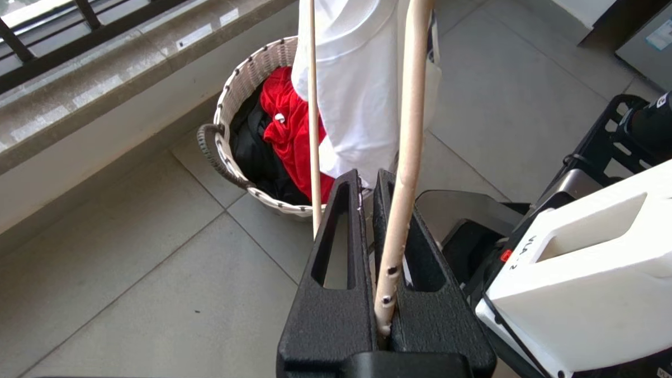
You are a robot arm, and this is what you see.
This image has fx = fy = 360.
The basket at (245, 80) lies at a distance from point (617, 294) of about 26.7 inches.
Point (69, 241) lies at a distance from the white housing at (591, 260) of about 40.1 inches.
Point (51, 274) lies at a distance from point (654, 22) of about 74.0 inches.
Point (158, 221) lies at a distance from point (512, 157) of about 40.5 inches.
